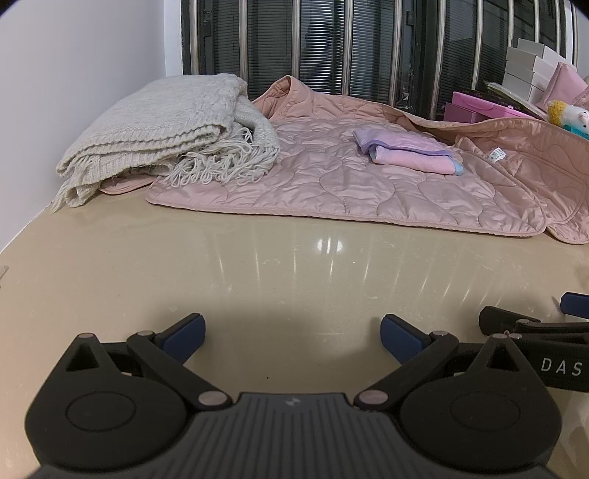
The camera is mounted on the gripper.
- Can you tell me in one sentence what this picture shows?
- A black gripper faces a shiny beige surface with a quilted pink mat, a folded fringed knit blanket, a small stack of folded purple and pink cloths, and some boxes toward the back.
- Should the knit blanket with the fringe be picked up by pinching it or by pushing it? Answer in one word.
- Pinching
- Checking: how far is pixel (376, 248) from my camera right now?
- 8.6 in.
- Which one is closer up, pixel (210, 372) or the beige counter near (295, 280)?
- Pixel (210, 372).
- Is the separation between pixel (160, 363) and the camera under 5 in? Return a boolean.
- True
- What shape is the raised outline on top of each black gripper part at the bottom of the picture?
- Oval, nearly round
